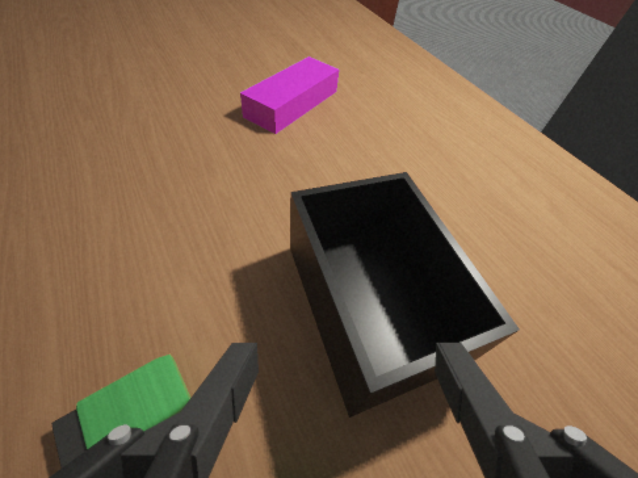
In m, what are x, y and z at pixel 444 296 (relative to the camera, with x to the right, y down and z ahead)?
(0.078, 0.035, 0.191)

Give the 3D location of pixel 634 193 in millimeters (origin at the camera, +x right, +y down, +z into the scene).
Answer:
(1108, -158, 1025)

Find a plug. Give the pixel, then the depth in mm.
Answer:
(122, 406), 163 mm

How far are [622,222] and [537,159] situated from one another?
9.9 cm

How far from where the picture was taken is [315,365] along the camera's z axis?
188mm

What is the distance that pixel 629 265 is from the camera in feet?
0.811

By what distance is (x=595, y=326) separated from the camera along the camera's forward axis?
0.213 metres

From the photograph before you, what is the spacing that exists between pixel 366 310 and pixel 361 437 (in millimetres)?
69

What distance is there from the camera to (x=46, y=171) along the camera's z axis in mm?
263

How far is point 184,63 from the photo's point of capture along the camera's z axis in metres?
0.380

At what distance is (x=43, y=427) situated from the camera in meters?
0.165

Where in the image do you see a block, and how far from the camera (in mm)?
[289, 93], 313 mm

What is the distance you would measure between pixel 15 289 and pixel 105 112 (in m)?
0.183

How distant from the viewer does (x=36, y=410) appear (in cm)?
16.9

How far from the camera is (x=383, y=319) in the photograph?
203mm

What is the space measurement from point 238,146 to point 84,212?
0.414 ft

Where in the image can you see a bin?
(387, 286)
